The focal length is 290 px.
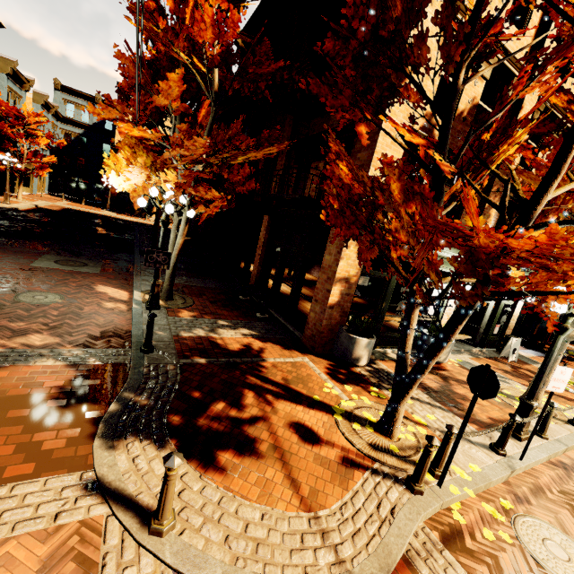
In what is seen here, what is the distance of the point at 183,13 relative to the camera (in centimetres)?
669

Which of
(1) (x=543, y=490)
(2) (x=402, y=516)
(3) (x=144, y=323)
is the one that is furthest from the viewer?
(3) (x=144, y=323)

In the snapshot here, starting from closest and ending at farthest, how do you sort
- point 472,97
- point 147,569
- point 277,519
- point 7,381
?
point 147,569 < point 277,519 < point 7,381 < point 472,97

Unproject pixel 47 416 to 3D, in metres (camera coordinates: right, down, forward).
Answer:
(-3.41, 1.85, 4.09)

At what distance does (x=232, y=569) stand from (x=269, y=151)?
7947 millimetres

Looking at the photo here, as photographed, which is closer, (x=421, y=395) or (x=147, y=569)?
(x=147, y=569)

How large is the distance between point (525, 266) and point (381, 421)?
11.7 ft

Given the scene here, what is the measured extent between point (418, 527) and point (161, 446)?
3.61 metres

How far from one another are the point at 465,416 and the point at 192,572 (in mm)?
3822

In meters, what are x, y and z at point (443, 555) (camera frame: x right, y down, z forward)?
(1.90, 3.26, 3.48)

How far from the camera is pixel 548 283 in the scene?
13.5 feet

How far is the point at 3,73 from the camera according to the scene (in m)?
24.0

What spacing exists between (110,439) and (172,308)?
5.35 meters

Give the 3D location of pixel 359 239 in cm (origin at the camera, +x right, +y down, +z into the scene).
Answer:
(114, -74, 452)

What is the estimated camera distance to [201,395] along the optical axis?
5207 mm

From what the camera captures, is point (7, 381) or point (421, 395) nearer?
point (7, 381)

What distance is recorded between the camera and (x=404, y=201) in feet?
13.7

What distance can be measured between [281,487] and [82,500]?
2306mm

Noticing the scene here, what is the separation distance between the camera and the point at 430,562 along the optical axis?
336 centimetres

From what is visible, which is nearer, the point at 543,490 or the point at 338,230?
the point at 338,230

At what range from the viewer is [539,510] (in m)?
4.56

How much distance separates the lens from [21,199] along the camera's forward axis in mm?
26250

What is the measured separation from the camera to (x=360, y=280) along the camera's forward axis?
28.0ft
